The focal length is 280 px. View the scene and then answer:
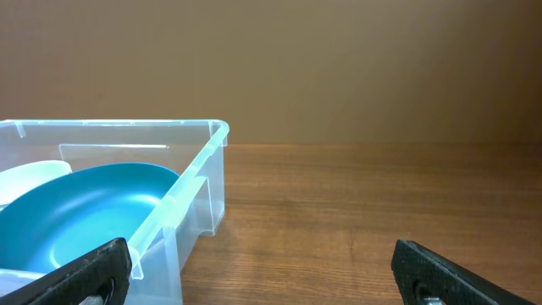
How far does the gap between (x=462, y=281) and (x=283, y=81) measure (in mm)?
540

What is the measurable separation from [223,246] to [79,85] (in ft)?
1.742

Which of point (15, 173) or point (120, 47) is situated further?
point (120, 47)

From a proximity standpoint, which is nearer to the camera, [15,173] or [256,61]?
[15,173]

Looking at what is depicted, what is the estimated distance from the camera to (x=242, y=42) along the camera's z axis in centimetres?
54.6

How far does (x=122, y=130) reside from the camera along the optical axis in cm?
40.8

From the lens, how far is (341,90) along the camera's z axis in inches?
22.51

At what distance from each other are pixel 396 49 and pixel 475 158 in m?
0.263

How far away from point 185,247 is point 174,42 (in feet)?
1.387

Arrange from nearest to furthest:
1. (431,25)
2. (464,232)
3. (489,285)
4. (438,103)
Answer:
(489,285), (464,232), (431,25), (438,103)

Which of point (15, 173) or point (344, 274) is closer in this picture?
point (344, 274)

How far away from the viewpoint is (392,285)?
0.956ft

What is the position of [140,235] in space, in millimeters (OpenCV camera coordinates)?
(-85, 55, 181)

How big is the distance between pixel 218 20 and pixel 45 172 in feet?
1.316

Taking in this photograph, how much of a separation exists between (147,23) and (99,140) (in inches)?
10.55

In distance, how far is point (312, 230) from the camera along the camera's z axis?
0.372 metres

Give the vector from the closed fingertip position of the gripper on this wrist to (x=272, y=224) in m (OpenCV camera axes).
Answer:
(0.006, 0.068, 0.292)

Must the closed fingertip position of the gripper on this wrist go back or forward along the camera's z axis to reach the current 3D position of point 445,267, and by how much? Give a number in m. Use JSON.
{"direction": "back", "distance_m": 0.024}

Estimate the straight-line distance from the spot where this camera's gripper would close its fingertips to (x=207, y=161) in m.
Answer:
0.216

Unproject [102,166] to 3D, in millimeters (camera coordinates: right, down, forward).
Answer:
(-236, 21, 389)

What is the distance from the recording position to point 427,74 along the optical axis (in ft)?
1.784

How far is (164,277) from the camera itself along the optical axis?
23.4cm

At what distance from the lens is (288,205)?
0.425 m

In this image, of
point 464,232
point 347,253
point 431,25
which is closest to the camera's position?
point 347,253

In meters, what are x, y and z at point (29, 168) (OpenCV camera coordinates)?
(-0.380, 0.026, 0.432)

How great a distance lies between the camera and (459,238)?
1.137 feet

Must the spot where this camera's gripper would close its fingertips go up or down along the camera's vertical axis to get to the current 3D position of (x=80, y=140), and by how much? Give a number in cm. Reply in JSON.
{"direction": "up", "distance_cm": 5.3}
